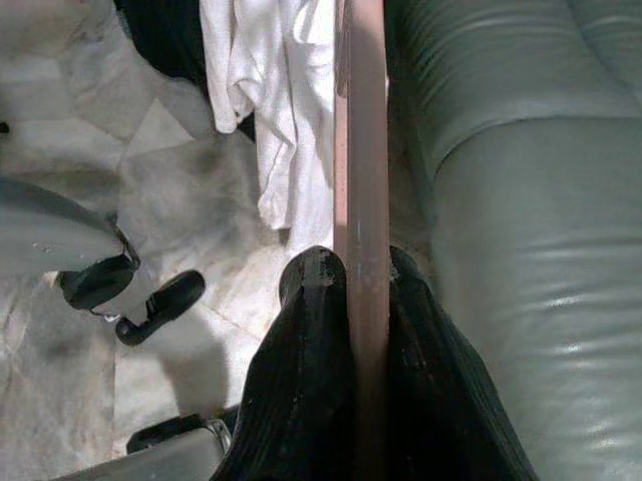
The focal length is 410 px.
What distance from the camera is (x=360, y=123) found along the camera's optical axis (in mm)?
77

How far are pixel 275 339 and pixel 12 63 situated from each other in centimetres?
131.4

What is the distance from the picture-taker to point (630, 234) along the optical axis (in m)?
0.440

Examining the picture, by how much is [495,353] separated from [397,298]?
0.433 metres

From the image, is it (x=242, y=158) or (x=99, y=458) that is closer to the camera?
(x=99, y=458)

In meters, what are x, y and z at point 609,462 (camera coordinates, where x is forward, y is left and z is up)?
(0.364, -0.261, -0.205)

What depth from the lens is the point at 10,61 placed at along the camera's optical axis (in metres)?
1.023

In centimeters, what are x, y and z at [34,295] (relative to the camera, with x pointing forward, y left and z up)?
(81.8, 58.6, -12.1)

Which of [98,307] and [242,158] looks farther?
[242,158]

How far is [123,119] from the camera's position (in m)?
0.955

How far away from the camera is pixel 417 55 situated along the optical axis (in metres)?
0.585

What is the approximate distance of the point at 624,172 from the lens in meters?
0.471

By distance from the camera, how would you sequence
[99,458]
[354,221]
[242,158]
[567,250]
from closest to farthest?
[354,221]
[567,250]
[99,458]
[242,158]

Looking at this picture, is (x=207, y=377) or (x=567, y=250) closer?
(x=567, y=250)

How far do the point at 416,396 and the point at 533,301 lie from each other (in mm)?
425

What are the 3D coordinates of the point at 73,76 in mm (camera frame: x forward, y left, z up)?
(1004, 622, 401)

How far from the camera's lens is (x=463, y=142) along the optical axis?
1.653ft

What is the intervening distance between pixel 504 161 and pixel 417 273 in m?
0.443

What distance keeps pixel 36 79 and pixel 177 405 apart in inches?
34.48

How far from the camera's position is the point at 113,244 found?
19.01 inches

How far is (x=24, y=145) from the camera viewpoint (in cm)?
93.7

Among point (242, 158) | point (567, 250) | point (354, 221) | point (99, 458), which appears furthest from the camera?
point (242, 158)

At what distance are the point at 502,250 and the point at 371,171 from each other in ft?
1.392
